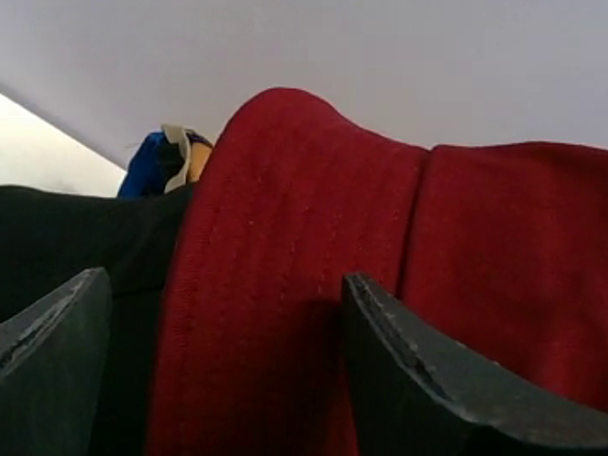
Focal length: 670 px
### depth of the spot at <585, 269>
6.6 in from the camera.

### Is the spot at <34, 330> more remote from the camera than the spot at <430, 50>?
no

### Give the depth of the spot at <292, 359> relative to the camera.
It's about 5.6 in away.

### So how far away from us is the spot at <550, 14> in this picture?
Maybe 29.3 in.

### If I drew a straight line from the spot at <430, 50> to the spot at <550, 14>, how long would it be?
About 5.2 in, straight-line.

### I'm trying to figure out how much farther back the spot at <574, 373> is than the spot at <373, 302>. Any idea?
It's 1.4 in farther away.

